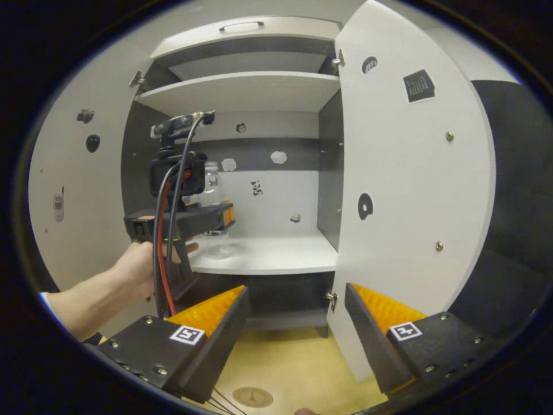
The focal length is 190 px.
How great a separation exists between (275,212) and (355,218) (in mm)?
348

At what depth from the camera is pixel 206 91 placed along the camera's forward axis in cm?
34.9

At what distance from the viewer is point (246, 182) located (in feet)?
1.88

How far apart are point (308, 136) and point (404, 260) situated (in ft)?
1.72

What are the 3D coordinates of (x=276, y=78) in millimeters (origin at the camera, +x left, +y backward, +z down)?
(9, -312, -326)

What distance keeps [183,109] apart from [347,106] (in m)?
0.47

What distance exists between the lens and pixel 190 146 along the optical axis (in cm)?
54.0

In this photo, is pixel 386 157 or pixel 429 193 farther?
pixel 386 157

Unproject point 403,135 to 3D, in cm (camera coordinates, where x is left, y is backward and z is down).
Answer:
(-12.8, -14.2, -8.6)

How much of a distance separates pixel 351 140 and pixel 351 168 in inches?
2.18

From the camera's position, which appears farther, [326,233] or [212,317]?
[326,233]

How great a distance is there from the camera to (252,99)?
1.426 ft

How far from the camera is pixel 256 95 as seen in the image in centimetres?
40.8

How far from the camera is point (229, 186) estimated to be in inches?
22.55

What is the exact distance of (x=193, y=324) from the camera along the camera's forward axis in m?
0.08

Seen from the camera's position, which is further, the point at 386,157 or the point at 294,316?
the point at 294,316

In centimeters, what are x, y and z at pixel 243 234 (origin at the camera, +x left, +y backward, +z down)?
(9.8, -52.8, 8.8)

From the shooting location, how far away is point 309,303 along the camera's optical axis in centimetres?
46.2

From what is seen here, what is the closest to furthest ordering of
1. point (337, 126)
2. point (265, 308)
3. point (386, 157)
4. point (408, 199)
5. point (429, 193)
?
point (429, 193)
point (408, 199)
point (386, 157)
point (337, 126)
point (265, 308)

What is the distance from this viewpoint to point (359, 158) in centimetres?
25.0

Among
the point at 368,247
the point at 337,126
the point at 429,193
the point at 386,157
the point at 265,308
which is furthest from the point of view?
the point at 265,308

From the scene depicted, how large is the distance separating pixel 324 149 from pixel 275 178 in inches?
7.28

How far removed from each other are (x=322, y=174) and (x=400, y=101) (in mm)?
399
